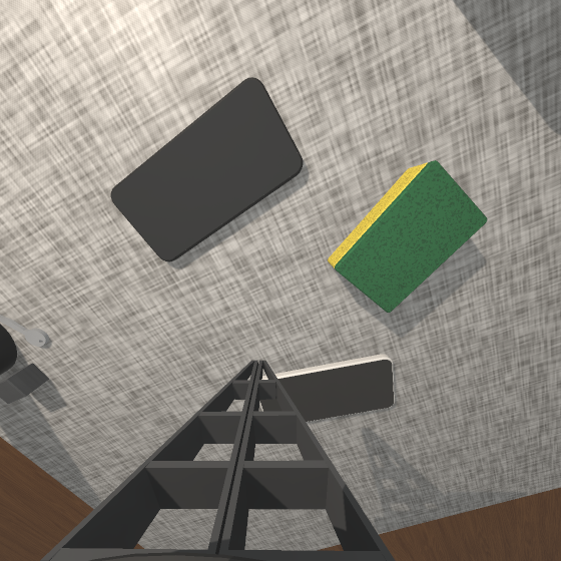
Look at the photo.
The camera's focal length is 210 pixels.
dist the phone at pixel <209, 172> to the key at pixel <30, 335> in inches?
10.0 inches
dist the cube at pixel <21, 383> to the sponge at pixel <408, 234> in inches?
15.7 inches
dist pixel <400, 337> to pixel <549, 506> in inches?
108.0 inches
